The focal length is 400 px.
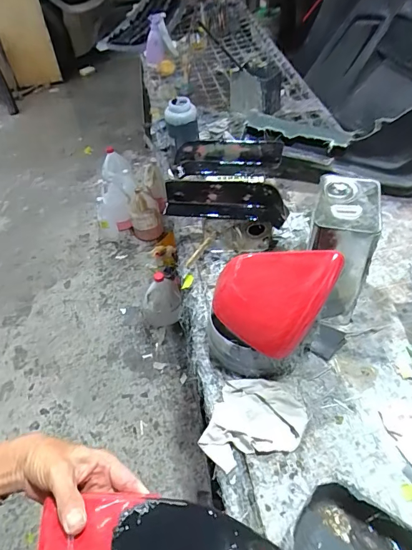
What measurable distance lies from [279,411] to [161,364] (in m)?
0.95

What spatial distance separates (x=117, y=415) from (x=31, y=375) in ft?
1.30

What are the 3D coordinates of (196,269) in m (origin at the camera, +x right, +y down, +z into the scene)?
(-0.021, -0.012, 0.901)

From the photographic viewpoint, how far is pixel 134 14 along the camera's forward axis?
200.0 centimetres

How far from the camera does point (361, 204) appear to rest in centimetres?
67.3

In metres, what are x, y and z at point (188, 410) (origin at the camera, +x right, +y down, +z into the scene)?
(-0.064, 0.488, 1.428)

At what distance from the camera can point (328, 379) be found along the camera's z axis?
2.316ft

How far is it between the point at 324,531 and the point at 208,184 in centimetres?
63.7

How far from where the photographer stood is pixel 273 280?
1.979 feet

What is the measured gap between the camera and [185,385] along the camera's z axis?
1.48m

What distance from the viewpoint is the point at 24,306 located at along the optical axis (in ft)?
5.89

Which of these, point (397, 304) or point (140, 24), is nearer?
point (397, 304)

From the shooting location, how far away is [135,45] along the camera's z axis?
1813 mm

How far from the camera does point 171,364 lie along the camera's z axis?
1.54 metres

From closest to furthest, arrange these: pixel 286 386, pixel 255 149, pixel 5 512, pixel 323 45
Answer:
pixel 286 386 < pixel 255 149 < pixel 5 512 < pixel 323 45

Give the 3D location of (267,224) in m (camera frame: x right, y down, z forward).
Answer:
(0.139, -0.113, 0.893)

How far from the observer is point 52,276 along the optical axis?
1.95 meters

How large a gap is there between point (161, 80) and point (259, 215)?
38.69 inches

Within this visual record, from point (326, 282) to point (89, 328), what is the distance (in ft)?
4.35

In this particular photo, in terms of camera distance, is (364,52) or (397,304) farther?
(364,52)

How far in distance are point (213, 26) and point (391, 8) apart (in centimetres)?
89.8

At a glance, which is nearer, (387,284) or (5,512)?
(387,284)

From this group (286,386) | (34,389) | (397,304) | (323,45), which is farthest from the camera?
(323,45)
